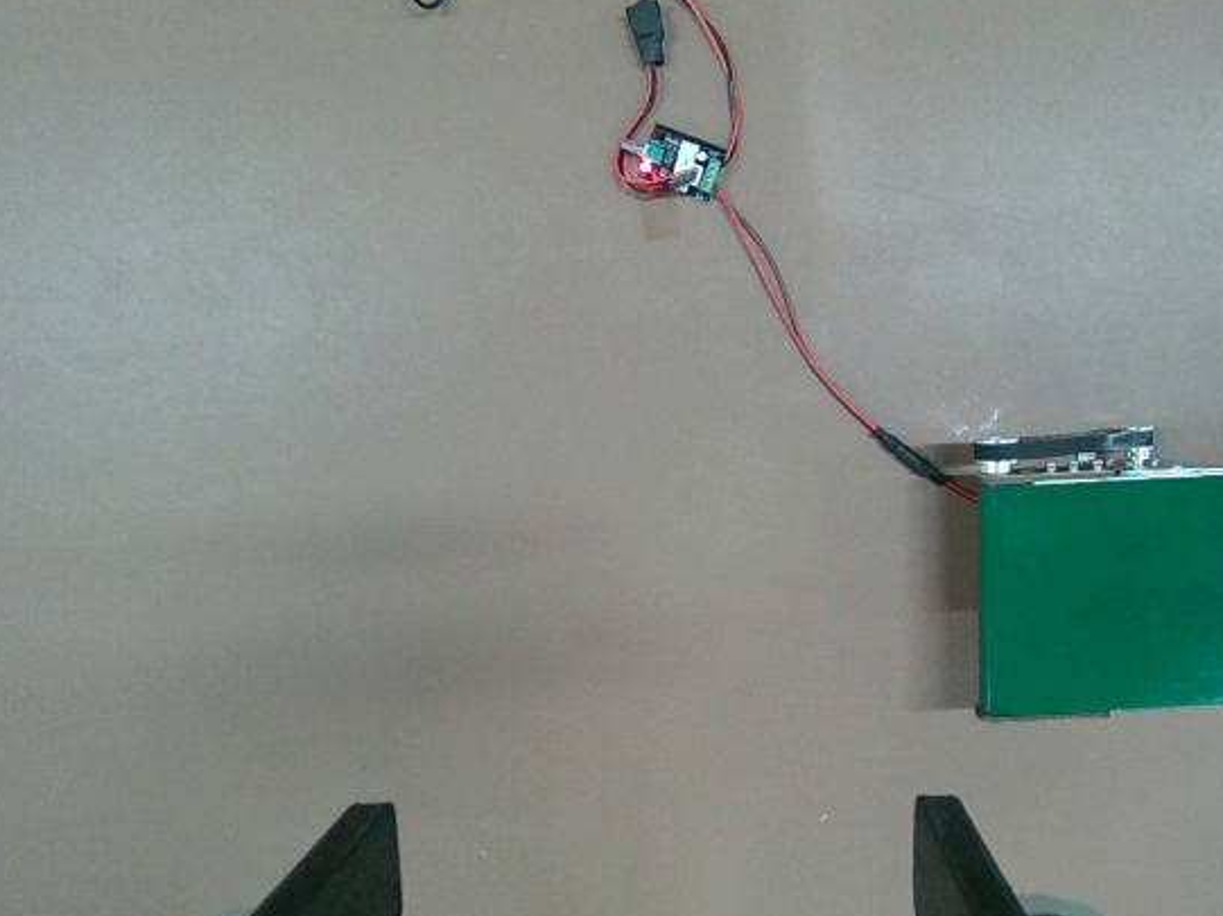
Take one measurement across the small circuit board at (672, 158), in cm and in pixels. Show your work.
Physical size: about 5.2 cm
Endpoints: (642, 147), (718, 177)
Size in the image = sqrt((718 - 642)^2 + (177 - 147)^2) = 82 px
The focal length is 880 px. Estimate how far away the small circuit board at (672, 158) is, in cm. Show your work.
Depth = focal length * physical size / size in the image = 880 * 5.2 / 82 = 55.8 cm
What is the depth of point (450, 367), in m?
0.586
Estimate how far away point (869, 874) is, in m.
0.643
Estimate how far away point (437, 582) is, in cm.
60.9
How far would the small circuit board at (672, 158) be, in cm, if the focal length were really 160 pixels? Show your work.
Depth = focal length * physical size / size in the image = 160 * 5.2 / 82 = 10.1 cm
